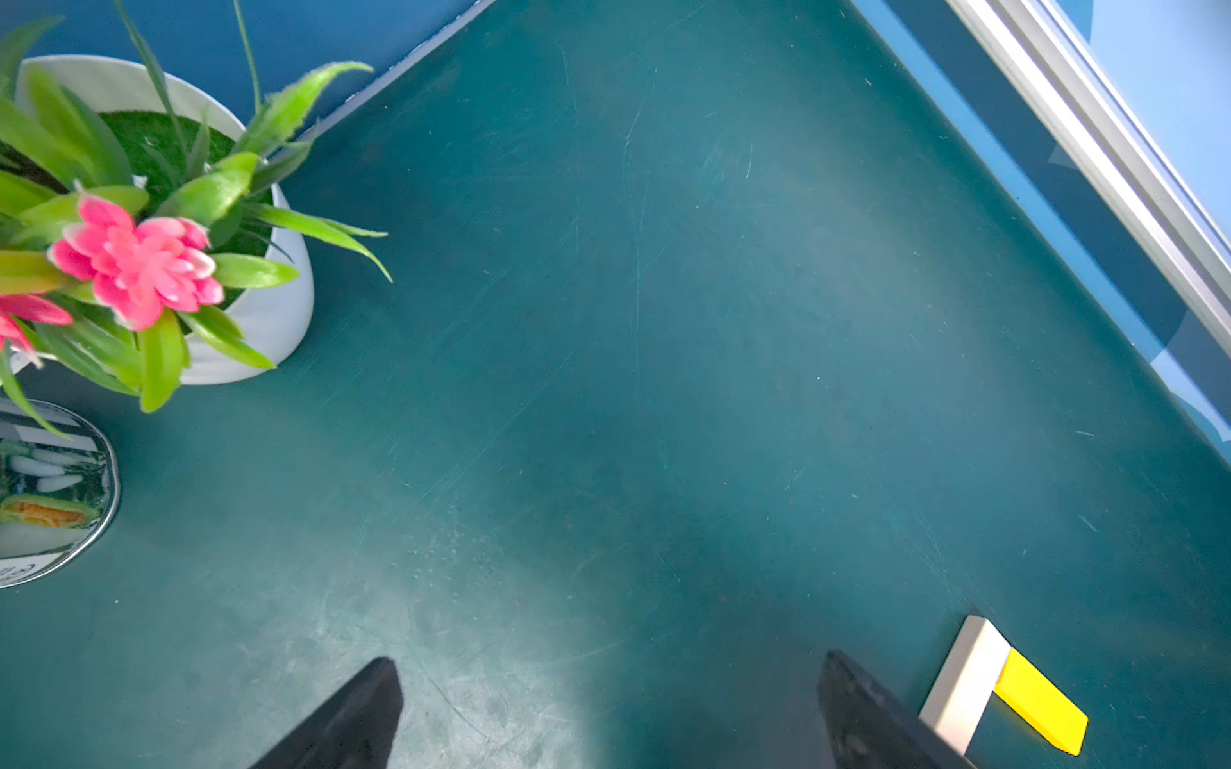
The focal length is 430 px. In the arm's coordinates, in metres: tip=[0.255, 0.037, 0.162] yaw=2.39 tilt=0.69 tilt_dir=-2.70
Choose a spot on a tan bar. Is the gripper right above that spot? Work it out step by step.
Tan bar: at (965, 679)
Where the gripper would land: (530, 542)
Gap right in the picture ≈ 0.284 m
Gap up in the picture ≈ -0.090 m
Picture right, in the arm's axes = (cos(yaw), sin(yaw)) = (cos(2.39), sin(2.39)) = (-0.731, 0.683)
Picture up, in the arm's axes = (-sin(yaw), cos(yaw)) = (-0.683, -0.731)
Move = gap right × picture right + gap up × picture up = 0.284 × (-0.731, 0.683) + (-0.090) × (-0.683, -0.731) = (-0.146, 0.260) m
New position = tip + move = (0.255, 0.037) + (-0.146, 0.260) = (0.109, 0.297) m
Length of the move = √((-0.146)² + 0.260²) = 0.298 m
Lined up (within 0.02 m)? 0.298 ≥ 0.02, so no
